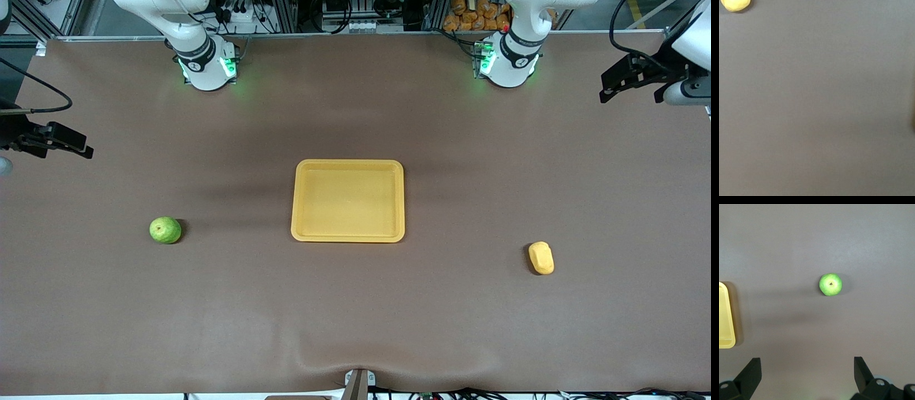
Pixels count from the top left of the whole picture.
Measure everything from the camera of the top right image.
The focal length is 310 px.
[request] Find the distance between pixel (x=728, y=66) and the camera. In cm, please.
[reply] 60.4 cm
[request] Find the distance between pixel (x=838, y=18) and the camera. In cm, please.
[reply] 62.2 cm
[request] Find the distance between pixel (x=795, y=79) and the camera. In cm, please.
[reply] 63.1 cm
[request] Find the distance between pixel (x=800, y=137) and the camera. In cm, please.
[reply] 65.5 cm
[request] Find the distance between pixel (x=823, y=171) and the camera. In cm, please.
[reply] 67.8 cm
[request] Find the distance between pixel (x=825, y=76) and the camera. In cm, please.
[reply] 64.0 cm
